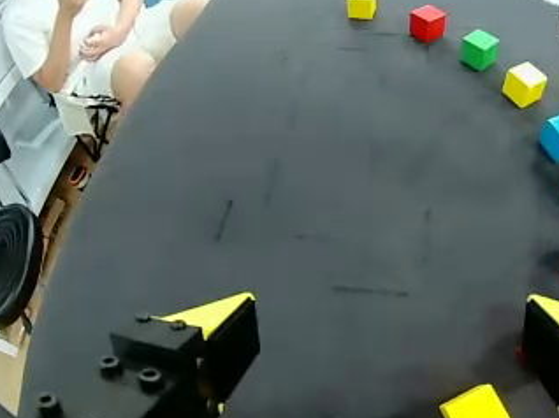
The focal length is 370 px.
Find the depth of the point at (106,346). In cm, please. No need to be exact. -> 28 centimeters
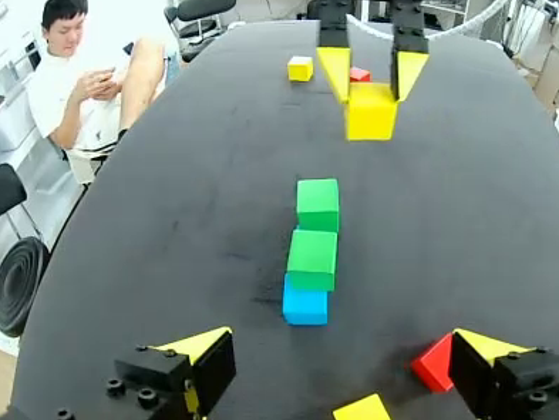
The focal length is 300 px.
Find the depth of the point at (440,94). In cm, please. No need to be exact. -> 38 centimeters
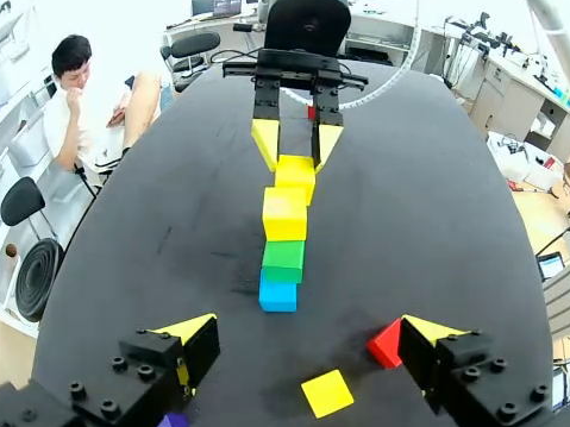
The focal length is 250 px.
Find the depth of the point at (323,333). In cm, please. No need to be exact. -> 20 centimeters
